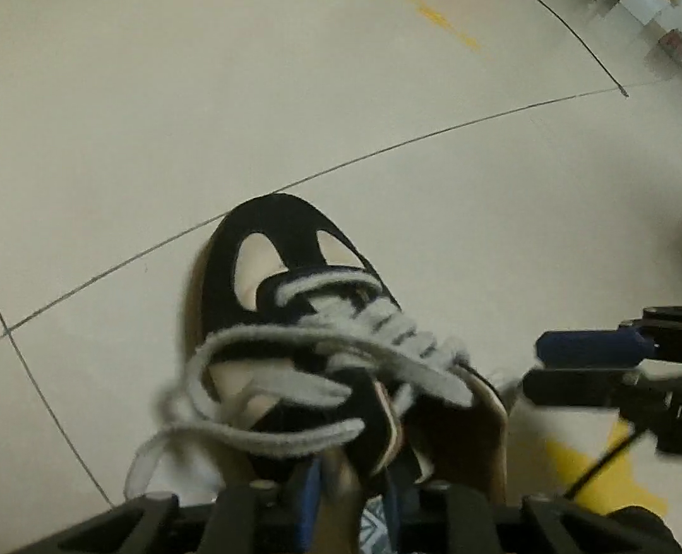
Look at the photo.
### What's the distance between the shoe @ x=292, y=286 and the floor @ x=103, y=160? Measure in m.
0.173m

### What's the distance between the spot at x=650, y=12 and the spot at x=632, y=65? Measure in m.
2.285m

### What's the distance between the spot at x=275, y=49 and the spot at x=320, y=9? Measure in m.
0.133m

